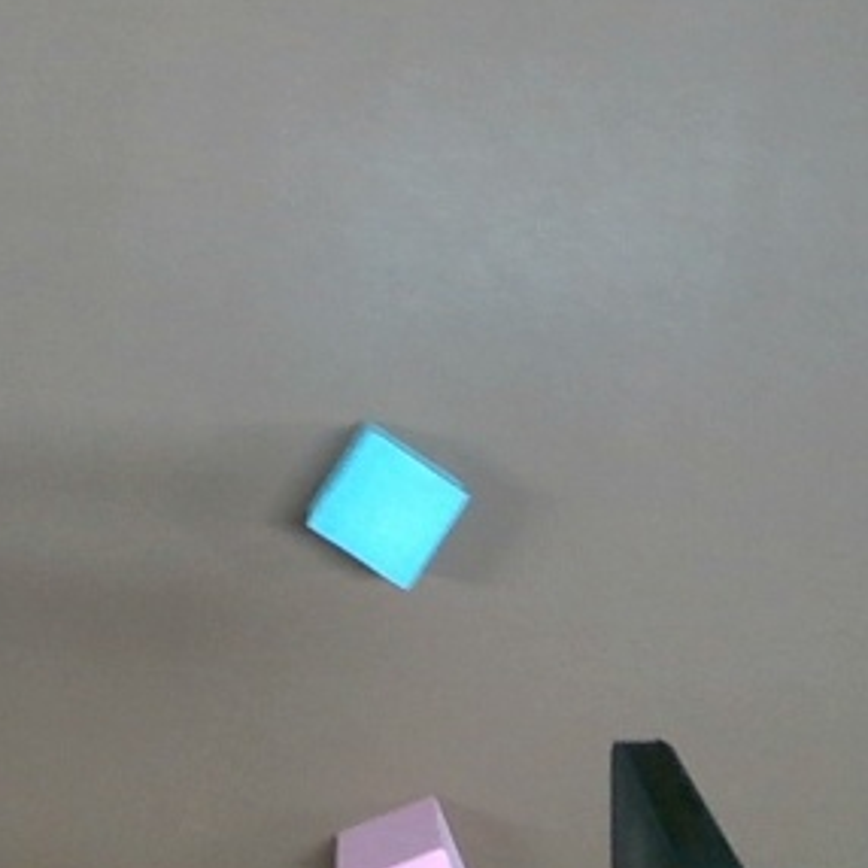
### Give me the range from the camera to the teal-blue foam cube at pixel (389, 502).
59.6 cm

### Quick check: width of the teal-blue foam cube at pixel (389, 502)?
6.5 cm

